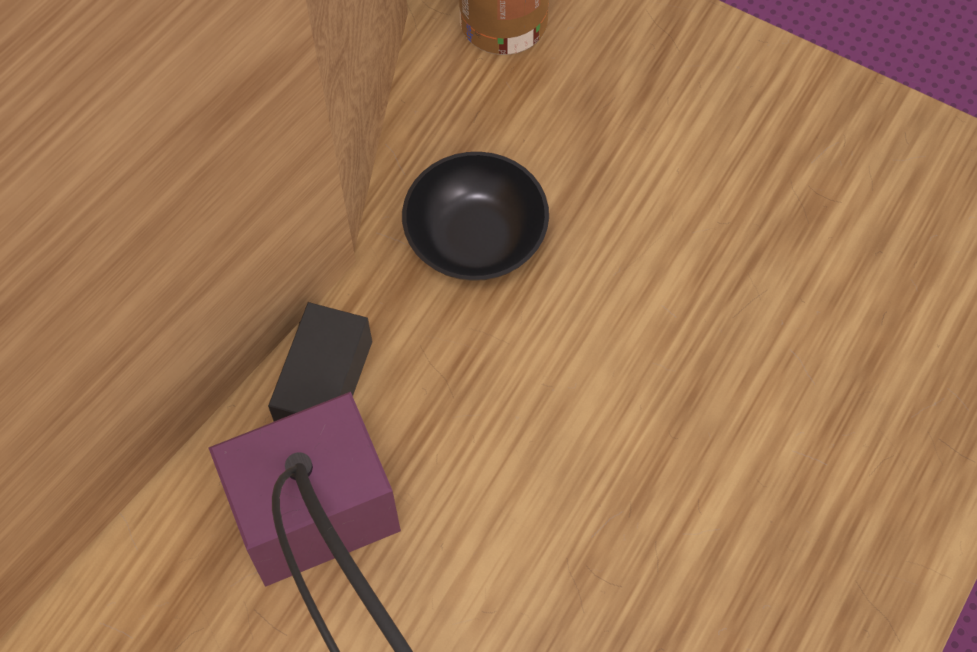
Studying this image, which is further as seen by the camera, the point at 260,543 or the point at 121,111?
the point at 260,543

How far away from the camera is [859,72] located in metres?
1.153

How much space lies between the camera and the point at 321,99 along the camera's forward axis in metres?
0.902

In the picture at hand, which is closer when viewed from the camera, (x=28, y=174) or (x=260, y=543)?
(x=28, y=174)

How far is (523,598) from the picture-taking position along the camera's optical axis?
38.79 inches

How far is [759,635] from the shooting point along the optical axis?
973 mm

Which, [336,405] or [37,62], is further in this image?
[336,405]

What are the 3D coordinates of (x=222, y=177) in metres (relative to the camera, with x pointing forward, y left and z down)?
(0.861, 0.146, -0.082)

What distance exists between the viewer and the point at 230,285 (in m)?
0.947

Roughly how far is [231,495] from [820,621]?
37.2 cm

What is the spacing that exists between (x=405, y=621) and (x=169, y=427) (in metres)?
0.194

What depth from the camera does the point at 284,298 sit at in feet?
3.358

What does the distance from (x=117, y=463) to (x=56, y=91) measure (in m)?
0.333

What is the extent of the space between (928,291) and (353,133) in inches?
16.00

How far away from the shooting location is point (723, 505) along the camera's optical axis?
1.010 metres

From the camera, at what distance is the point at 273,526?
0.923m

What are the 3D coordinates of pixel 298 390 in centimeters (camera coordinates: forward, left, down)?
(100.6, 12.2, 4.1)

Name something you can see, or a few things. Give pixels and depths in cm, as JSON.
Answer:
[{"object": "box", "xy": [321, 359], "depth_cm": 101.5}]
